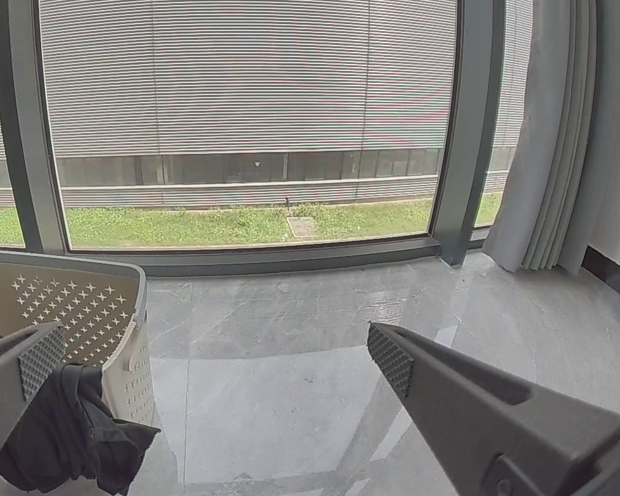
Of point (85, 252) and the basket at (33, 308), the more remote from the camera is point (85, 252).
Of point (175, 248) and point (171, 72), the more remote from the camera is point (175, 248).
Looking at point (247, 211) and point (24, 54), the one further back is point (247, 211).
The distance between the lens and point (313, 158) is 1085 mm.
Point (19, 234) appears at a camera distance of 876 mm.
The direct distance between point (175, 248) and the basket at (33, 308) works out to 591 mm.
